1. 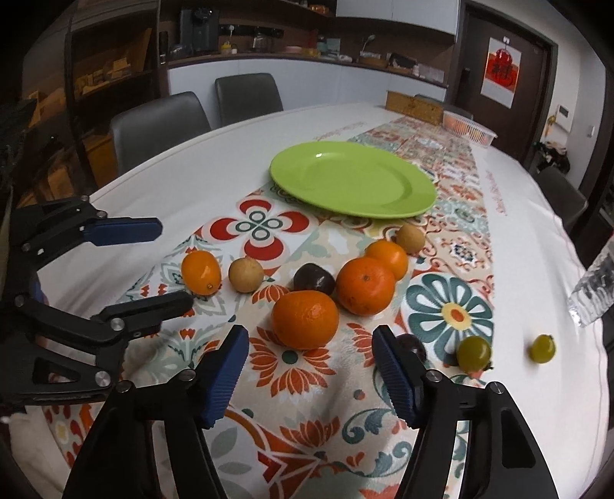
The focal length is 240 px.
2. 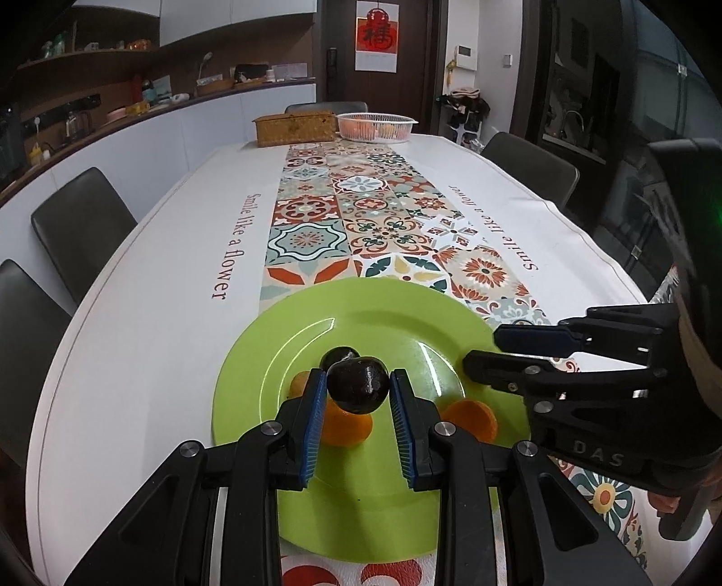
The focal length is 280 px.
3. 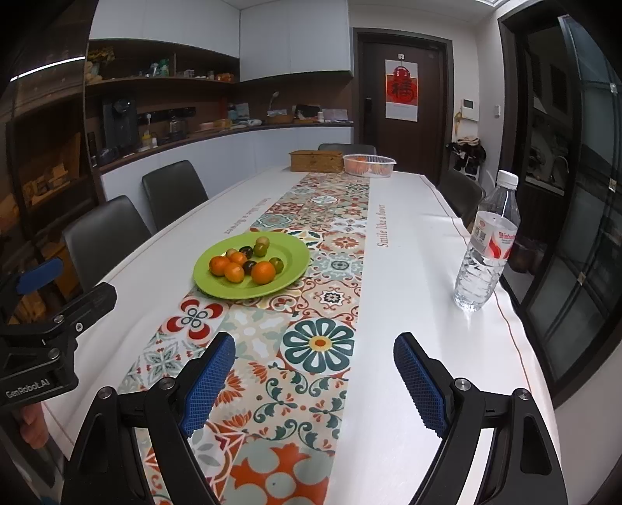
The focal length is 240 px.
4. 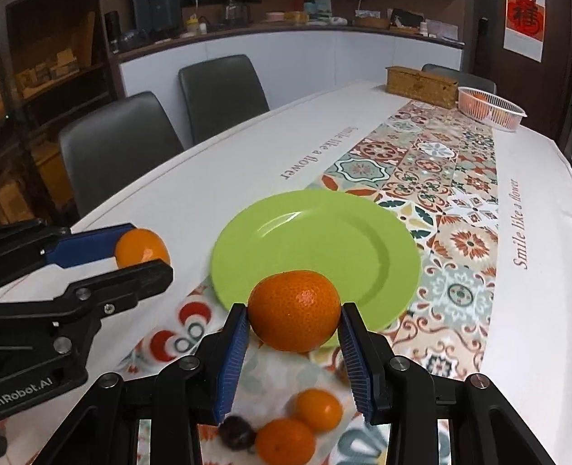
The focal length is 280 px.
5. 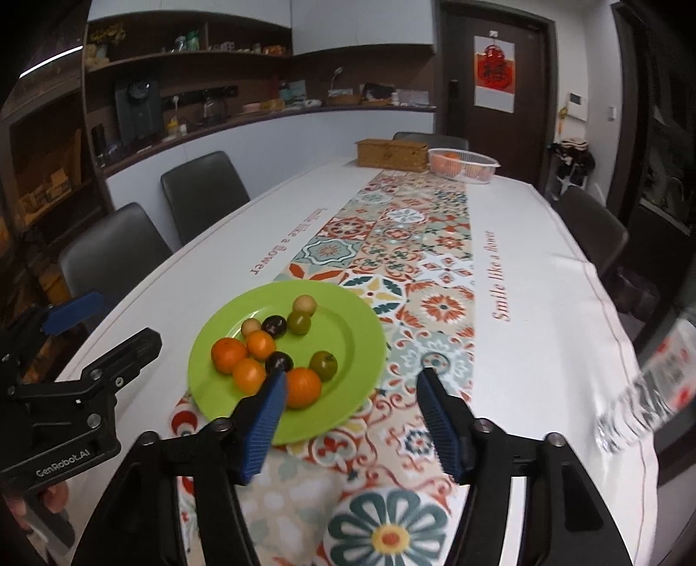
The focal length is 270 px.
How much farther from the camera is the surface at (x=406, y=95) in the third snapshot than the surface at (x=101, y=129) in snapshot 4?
45 in
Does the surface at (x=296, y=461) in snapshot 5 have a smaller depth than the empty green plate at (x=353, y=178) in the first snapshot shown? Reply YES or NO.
YES
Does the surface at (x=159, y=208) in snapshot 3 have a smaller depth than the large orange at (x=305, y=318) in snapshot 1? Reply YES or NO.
NO
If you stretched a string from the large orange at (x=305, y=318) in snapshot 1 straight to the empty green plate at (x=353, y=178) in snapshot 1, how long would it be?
about 9 in
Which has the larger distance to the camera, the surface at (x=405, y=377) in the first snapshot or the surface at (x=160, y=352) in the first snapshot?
the surface at (x=160, y=352) in the first snapshot
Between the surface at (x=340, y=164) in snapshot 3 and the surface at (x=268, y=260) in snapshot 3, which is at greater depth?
the surface at (x=340, y=164) in snapshot 3
